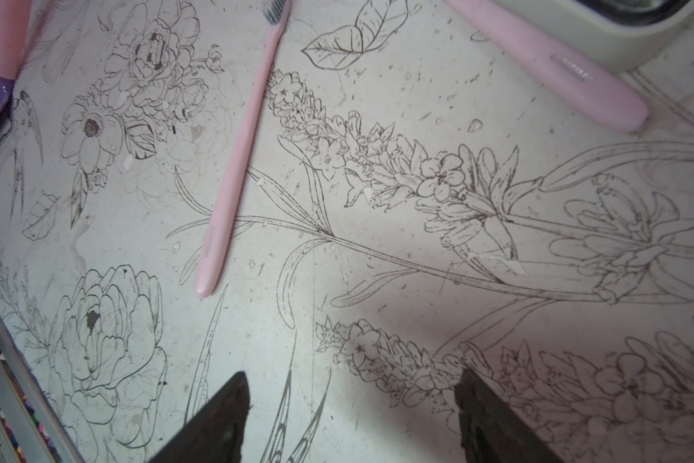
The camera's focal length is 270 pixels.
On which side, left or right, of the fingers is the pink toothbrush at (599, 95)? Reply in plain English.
Relative to the gripper, the pink toothbrush at (599, 95) is on the right.
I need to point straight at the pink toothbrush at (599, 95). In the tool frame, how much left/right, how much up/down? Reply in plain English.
To center the pink toothbrush at (599, 95) on the tool axis, the gripper moves 101 mm to the right and 86 mm up.
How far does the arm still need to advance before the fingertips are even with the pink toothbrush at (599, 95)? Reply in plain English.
The fingertips would draw level with the pink toothbrush at (599, 95) after a forward move of 61 mm.
